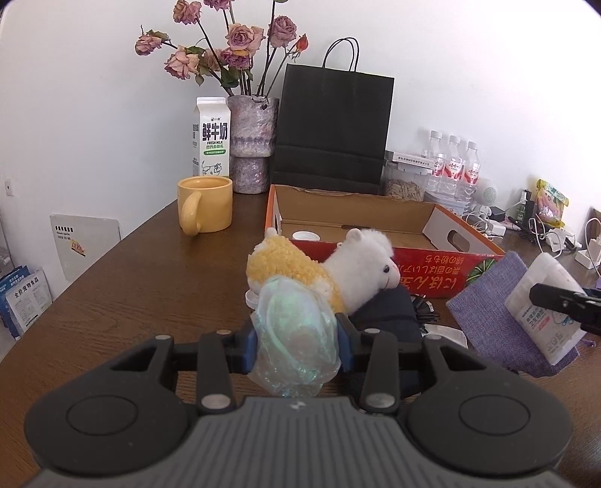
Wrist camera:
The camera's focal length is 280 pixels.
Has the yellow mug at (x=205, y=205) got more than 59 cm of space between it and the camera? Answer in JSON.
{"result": false}
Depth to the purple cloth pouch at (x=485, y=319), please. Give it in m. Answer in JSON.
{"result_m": 0.219}
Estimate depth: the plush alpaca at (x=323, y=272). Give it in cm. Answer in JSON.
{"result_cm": 23.8}
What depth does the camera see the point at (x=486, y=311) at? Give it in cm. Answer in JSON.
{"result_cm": 22.1}
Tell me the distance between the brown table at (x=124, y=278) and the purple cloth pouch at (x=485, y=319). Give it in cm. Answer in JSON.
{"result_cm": 41.0}
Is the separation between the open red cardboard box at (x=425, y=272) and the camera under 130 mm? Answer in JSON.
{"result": false}
